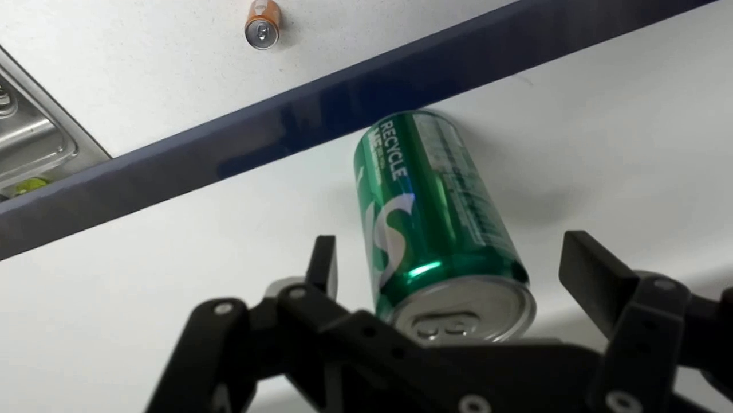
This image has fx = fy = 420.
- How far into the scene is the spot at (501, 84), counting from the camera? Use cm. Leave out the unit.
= 20.3
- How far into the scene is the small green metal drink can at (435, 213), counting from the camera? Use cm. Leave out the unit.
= 15.3
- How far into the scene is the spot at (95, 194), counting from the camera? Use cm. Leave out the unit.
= 25.6
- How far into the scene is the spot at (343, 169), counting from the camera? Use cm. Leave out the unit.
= 22.0
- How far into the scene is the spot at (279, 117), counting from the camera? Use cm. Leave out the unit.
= 24.5
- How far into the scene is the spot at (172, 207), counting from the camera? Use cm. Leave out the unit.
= 22.7
